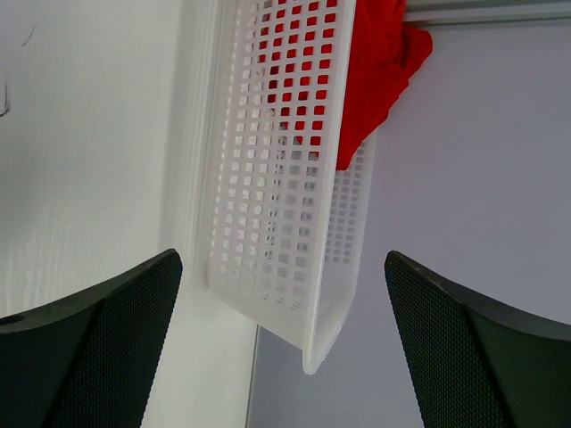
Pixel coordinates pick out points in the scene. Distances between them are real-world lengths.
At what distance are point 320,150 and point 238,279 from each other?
0.12m

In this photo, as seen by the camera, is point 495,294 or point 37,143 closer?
point 37,143

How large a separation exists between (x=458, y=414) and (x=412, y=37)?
444mm

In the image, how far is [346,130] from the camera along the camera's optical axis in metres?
0.42

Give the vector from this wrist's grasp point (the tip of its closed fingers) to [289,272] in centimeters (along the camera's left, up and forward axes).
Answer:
(-0.5, -2.3, 9.3)

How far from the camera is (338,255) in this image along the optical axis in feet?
1.52

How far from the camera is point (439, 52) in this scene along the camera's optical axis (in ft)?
1.43

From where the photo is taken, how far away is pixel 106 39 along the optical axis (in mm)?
179

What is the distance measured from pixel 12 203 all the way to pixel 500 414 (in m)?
0.18

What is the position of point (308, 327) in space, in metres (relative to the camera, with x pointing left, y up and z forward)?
(-0.014, -0.075, 0.230)

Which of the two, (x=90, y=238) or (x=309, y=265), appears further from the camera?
(x=309, y=265)

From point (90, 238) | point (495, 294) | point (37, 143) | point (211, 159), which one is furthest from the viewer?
point (495, 294)

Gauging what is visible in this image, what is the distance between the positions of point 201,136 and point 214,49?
68mm

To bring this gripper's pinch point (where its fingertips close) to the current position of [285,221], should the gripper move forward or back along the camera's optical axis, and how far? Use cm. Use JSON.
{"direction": "forward", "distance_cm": 9.5}

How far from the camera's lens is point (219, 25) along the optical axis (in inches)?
10.60

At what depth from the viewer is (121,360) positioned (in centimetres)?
9.6

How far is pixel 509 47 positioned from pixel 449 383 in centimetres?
45.6

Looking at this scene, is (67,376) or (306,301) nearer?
(67,376)

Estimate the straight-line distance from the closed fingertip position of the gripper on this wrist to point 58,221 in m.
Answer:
0.11

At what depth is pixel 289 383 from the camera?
0.51 m

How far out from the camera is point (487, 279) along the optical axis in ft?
1.39

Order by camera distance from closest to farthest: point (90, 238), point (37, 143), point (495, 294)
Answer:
point (37, 143), point (90, 238), point (495, 294)

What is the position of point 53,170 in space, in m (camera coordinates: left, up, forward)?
(0.109, 0.020, 0.162)

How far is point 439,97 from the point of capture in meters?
0.44

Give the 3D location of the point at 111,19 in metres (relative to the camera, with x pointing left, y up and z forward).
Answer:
(0.091, 0.102, 0.180)

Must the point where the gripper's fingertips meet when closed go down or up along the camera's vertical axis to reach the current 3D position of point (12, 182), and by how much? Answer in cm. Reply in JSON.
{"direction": "up", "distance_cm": 3.1}

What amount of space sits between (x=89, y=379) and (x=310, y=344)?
6.61 inches
